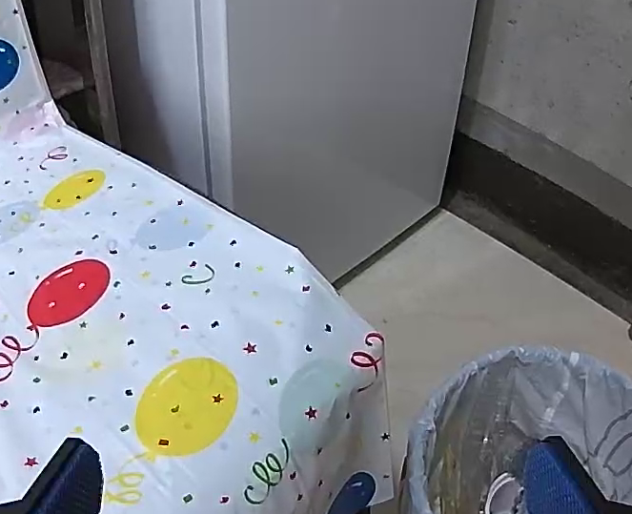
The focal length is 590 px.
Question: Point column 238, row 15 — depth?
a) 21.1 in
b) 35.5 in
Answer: a

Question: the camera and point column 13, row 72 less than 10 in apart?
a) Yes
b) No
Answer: b

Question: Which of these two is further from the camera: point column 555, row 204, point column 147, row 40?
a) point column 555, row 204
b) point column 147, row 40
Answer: a

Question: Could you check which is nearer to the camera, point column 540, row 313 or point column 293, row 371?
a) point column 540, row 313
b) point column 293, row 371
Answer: b

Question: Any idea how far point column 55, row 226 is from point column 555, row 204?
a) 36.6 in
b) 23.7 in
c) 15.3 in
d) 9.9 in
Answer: a

